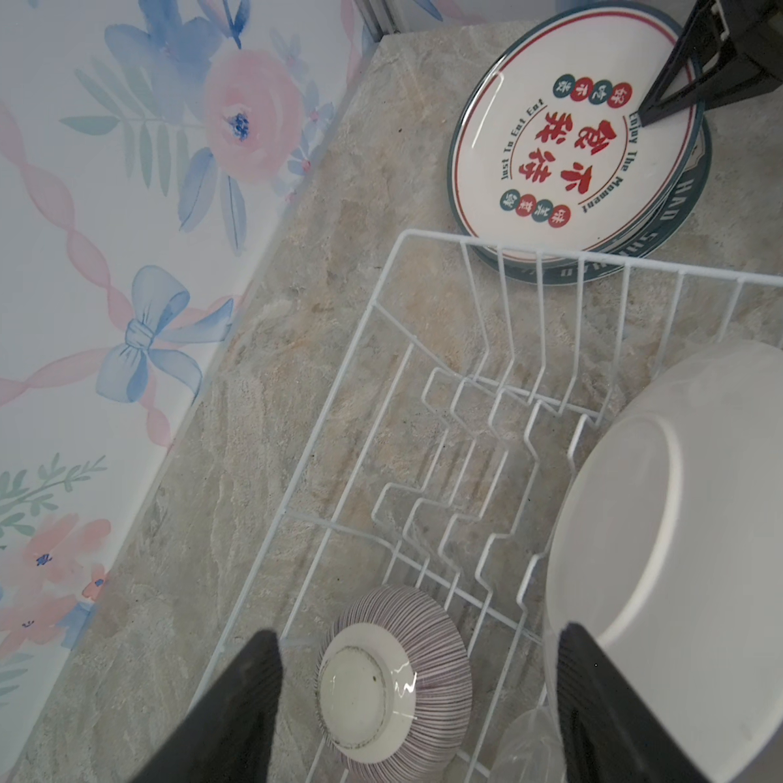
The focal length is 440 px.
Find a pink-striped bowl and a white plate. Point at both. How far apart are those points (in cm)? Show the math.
Pink-striped bowl: at (395, 670), depth ~ 26.3 cm
White plate: at (560, 172), depth ~ 39.5 cm
Gap in the image plane ~ 37.2 cm
Depth gap = 39.5 - 26.3 = 13.2 cm
Distance = sqrt(gap in the image plane**2 + depth gap**2) = sqrt(37.2**2 + 13.2**2) = 39.5 cm
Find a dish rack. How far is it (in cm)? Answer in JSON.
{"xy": [487, 376], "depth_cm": 37.8}
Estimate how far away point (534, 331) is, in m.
0.372
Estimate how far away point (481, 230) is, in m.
0.405
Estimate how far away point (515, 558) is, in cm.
32.4
